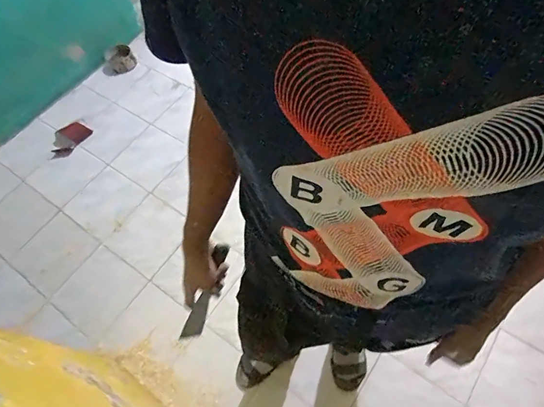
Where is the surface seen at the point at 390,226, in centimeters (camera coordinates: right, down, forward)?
(8.9, 1.7, 28.5)

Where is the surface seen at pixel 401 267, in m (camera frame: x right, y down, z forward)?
(0.110, 0.055, 0.324)

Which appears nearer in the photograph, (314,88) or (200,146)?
(314,88)

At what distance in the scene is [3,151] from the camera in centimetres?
188.9

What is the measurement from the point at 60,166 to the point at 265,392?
140.6 centimetres

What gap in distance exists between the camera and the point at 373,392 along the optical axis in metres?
1.317

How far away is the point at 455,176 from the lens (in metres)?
0.221

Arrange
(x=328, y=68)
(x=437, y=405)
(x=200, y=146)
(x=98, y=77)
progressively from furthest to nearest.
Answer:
(x=98, y=77) > (x=437, y=405) > (x=200, y=146) > (x=328, y=68)

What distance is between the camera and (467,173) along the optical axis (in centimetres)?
21.6

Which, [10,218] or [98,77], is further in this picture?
[98,77]

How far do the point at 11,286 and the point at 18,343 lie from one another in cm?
85.9

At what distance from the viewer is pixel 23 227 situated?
1748mm

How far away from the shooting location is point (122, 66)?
211.9 centimetres

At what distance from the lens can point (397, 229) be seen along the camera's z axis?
28.6cm

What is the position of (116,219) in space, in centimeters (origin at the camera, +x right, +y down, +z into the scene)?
(-72.9, 7.4, 181.3)

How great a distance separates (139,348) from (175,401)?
0.736ft

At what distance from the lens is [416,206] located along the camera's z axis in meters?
0.260

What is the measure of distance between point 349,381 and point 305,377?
0.489 ft

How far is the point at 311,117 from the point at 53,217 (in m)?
1.854

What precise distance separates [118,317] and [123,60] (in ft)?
4.625

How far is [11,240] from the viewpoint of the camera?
1722 mm

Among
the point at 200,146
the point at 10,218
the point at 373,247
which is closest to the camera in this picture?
the point at 373,247

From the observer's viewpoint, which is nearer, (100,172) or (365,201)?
(365,201)
